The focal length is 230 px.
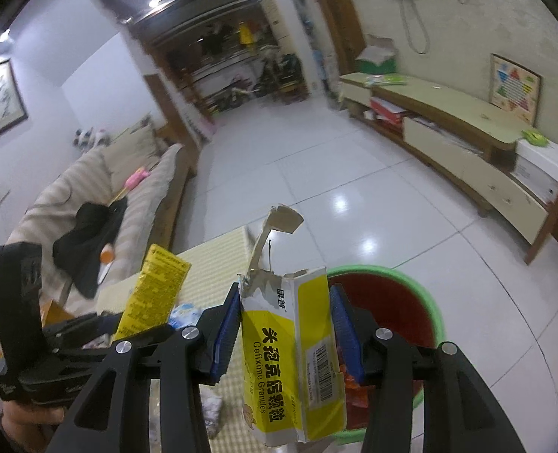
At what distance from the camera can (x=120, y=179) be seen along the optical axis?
4.675 ft

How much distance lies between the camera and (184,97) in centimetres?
271.1

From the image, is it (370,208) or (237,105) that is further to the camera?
(237,105)

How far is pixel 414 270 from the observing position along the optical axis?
0.747 meters

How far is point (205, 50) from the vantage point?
126.47 inches

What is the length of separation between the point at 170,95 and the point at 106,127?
0.839 metres

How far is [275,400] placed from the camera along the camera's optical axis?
0.082 metres

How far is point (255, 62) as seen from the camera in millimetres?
3752

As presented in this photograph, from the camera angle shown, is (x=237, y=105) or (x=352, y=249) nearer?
(x=352, y=249)

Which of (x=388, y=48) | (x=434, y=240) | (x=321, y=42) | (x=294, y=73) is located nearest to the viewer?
(x=434, y=240)

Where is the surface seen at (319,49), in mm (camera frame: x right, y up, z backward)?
(515, 2363, -2360)

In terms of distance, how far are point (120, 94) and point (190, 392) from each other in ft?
7.809

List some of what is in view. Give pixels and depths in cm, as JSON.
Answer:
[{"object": "torn yellow-and-white medicine box", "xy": [293, 355], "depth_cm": 9.6}, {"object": "striped sofa", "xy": [99, 191], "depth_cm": 130.6}, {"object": "bin", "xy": [398, 307], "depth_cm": 30.5}, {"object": "low TV cabinet", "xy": [454, 138], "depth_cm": 78.3}]

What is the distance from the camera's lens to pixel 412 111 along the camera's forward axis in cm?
104.2

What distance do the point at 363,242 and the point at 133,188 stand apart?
149.0cm

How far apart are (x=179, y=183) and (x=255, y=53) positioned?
353.1cm

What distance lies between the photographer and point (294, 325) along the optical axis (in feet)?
0.337

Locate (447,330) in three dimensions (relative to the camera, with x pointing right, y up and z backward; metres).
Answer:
(0.547, -0.336, -0.545)
